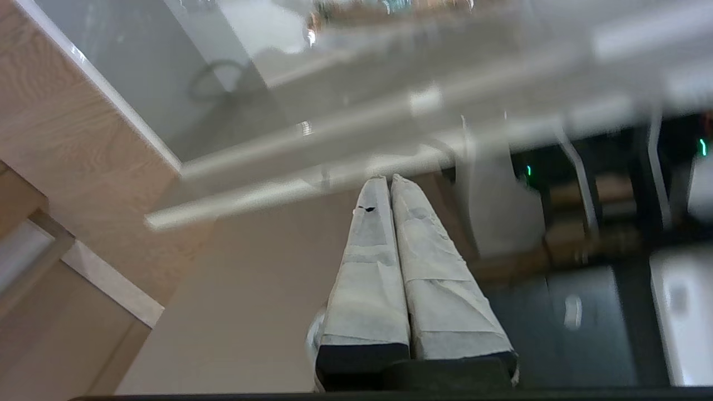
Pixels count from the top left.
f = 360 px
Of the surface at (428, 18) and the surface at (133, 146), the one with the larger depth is the surface at (133, 146).
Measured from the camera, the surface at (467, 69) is 329 mm away.
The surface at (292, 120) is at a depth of 399 mm.
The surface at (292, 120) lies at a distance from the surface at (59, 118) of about 1175 mm.
